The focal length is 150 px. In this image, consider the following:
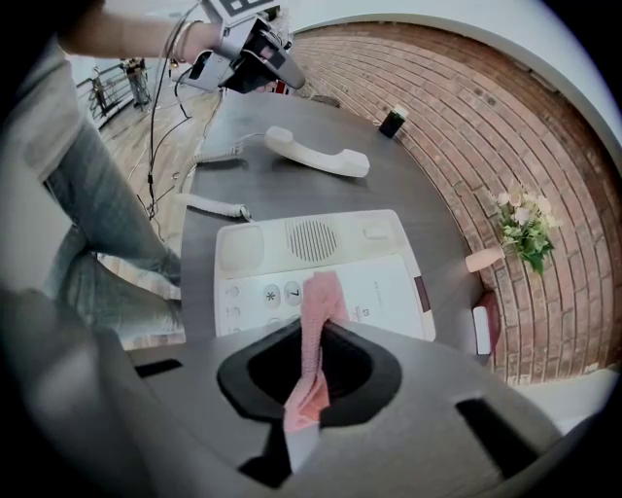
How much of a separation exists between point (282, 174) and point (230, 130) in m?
0.178

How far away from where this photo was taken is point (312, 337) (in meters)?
0.086

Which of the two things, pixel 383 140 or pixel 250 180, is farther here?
pixel 383 140

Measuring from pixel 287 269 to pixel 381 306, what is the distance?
3.69 inches

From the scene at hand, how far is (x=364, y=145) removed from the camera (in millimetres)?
408

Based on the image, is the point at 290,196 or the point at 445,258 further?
the point at 445,258

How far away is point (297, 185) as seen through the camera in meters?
0.230

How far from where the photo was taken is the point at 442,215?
412mm

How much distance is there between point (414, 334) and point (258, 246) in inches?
6.91

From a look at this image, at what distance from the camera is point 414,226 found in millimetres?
305

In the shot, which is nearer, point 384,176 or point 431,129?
point 384,176

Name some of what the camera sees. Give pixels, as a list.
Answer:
- pink cloth [320,296]

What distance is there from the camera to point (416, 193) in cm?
39.1

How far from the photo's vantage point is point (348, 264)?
0.137m

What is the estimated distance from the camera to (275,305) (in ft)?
0.382

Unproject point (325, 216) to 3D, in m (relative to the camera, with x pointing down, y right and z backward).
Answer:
(-0.031, 0.012, -0.155)

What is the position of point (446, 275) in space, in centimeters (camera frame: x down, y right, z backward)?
(7.6, 32.5, -28.0)

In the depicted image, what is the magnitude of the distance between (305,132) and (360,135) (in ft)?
0.797
